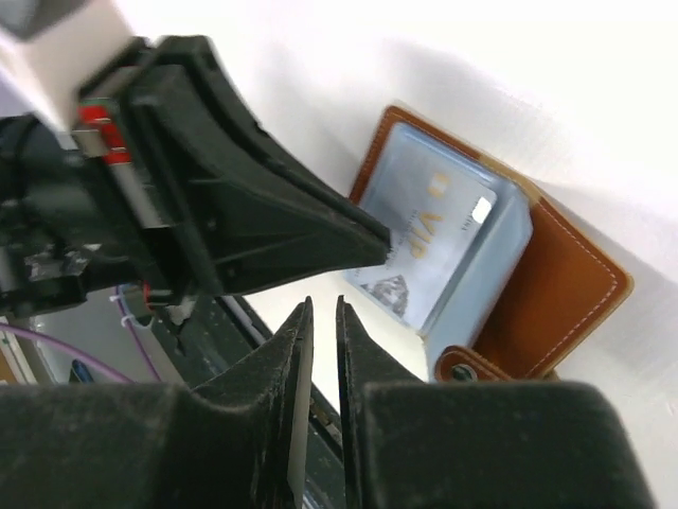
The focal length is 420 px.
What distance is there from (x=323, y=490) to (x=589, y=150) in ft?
0.999

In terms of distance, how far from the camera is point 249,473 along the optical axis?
58mm

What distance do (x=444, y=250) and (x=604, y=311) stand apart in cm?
7.4

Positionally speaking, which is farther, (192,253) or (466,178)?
(466,178)

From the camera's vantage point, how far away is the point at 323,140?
26.1 cm

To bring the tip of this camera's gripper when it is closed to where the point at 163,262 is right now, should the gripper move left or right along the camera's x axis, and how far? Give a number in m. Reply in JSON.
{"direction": "left", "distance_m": 0.068}

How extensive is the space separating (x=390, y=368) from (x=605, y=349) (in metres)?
0.143

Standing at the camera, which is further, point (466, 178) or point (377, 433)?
point (466, 178)

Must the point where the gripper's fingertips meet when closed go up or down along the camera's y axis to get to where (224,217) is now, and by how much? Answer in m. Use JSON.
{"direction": "up", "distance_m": 0.036}

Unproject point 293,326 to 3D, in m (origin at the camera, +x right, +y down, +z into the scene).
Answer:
(-0.014, 0.020, 0.119)

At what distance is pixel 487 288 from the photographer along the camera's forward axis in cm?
18.4

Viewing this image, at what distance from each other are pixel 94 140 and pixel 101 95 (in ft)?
0.046

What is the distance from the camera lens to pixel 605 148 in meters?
0.168

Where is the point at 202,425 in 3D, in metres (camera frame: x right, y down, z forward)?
(-0.014, 0.017, 0.043)

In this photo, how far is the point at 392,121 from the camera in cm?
22.3

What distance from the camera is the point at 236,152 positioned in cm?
15.9

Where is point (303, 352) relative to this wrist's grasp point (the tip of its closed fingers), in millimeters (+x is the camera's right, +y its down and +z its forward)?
(-4, 6, -36)

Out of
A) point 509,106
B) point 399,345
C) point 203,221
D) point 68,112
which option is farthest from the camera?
point 399,345

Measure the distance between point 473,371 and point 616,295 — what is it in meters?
0.065

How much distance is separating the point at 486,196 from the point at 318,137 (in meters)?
0.120

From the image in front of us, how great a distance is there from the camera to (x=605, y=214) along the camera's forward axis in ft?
0.564

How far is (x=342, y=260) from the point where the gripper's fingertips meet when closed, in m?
0.052

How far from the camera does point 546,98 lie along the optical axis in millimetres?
178

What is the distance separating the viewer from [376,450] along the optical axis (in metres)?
0.035

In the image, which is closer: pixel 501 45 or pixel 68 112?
pixel 68 112

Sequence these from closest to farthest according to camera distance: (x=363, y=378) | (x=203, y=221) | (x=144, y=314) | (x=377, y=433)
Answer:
(x=377, y=433), (x=363, y=378), (x=203, y=221), (x=144, y=314)

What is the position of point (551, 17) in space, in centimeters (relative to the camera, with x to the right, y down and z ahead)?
(8.7, -9.9, 17.1)
